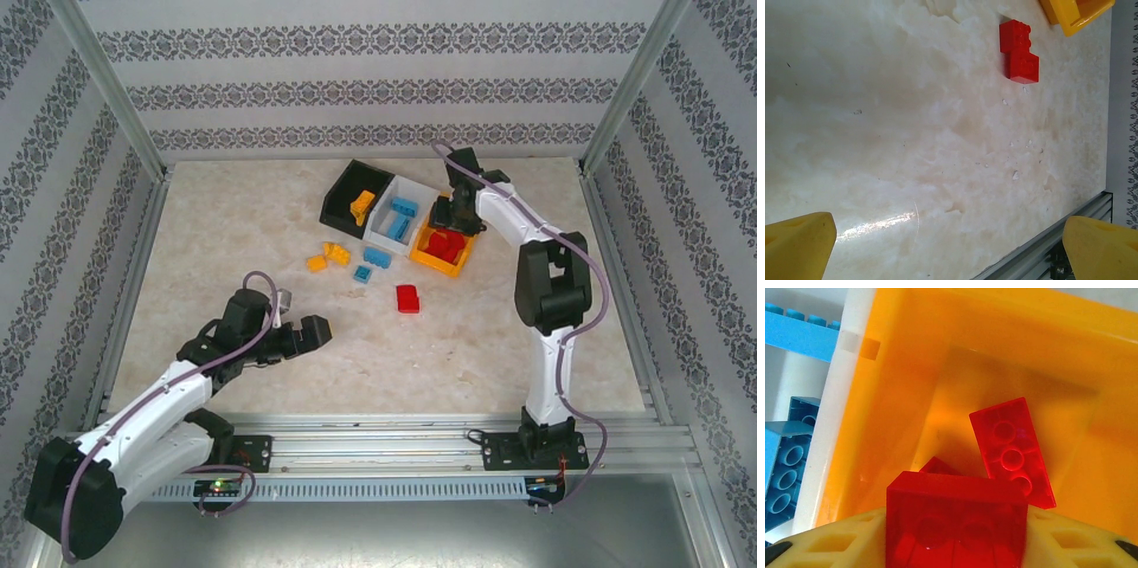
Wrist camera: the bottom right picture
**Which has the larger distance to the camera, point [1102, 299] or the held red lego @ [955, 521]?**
Point [1102, 299]

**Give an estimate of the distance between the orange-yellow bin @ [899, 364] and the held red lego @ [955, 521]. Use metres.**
0.064 m

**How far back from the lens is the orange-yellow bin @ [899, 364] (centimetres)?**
9.4 cm

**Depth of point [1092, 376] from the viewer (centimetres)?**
11.4 cm

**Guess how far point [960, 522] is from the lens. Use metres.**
0.077 m

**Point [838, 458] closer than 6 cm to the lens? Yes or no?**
No

